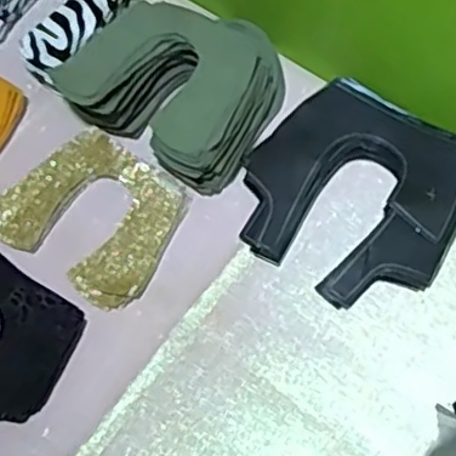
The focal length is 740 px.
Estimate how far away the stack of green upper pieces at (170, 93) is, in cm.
68.1
